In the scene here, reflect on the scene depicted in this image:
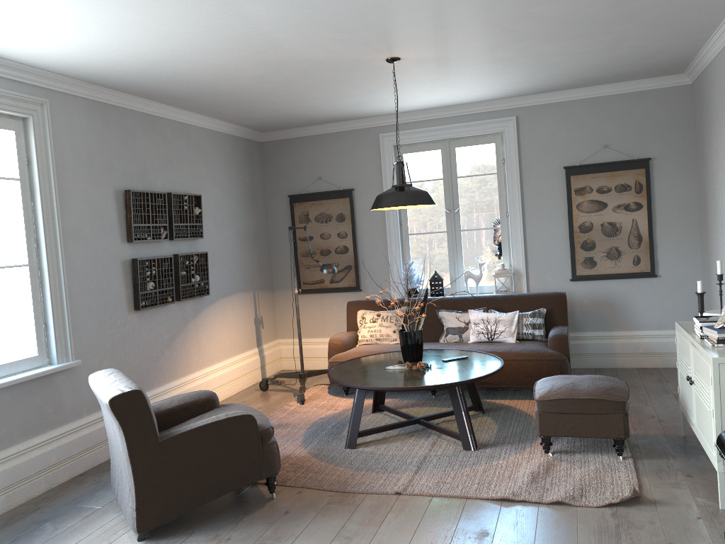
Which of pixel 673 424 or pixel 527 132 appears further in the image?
pixel 527 132

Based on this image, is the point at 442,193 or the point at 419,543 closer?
the point at 419,543

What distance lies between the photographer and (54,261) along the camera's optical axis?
4241mm

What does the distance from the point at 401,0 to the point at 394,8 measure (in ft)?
0.37

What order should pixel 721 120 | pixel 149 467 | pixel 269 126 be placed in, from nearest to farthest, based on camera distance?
pixel 149 467 → pixel 721 120 → pixel 269 126

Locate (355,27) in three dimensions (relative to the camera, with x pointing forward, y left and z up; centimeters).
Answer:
(379, 4, 145)

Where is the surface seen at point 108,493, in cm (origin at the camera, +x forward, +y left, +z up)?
(392, 159, -141)

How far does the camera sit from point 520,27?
4054mm

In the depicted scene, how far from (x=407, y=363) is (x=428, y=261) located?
7.57ft

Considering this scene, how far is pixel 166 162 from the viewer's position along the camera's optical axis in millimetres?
5511

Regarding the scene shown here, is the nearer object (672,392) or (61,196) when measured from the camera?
(61,196)

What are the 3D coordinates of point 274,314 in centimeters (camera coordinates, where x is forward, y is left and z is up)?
(731, 103, -54)

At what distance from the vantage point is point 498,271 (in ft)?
20.7

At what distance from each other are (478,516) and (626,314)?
11.9ft

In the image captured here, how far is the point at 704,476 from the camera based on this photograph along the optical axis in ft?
11.5

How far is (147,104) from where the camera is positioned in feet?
17.2

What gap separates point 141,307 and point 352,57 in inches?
101

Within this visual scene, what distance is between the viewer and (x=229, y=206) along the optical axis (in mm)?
6485

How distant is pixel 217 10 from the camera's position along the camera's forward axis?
3.35 meters

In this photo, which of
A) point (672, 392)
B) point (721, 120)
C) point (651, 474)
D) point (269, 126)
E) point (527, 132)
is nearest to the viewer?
point (651, 474)

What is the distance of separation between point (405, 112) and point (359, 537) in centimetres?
460

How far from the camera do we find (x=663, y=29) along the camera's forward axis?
14.2 feet

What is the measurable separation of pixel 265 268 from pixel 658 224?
4.12 meters
